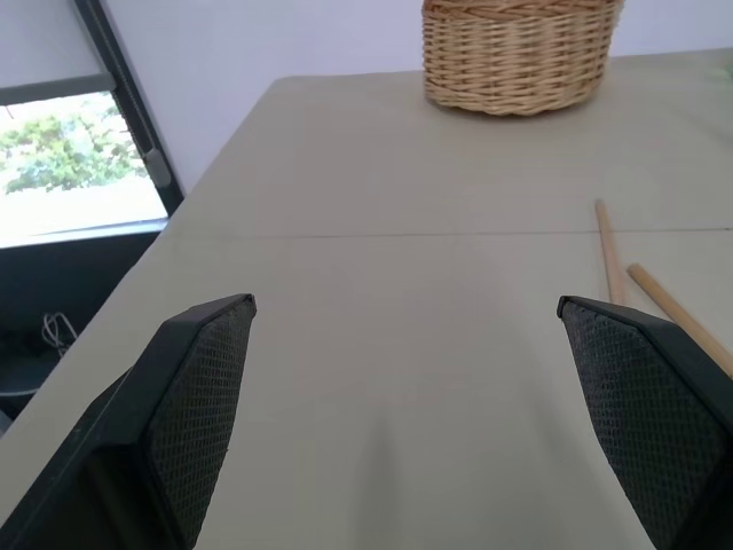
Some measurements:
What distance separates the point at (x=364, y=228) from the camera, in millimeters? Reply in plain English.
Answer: Measured from the camera, the point at (x=364, y=228) is 348 millimeters away.
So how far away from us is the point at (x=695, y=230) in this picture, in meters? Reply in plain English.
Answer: The range from the camera to the point at (x=695, y=230) is 0.297 meters.
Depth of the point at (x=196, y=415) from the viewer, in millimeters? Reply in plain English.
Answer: The point at (x=196, y=415) appears at a camera distance of 70 millimeters.
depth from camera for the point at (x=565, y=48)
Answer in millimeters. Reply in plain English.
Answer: Along the camera's viewing axis, the point at (x=565, y=48) is 419 millimeters out.
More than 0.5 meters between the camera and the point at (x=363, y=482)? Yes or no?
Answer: No.
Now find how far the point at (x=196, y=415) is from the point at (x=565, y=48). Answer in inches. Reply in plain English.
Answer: A straight line from the point at (x=565, y=48) to the point at (x=196, y=415) would be 18.6 inches long.
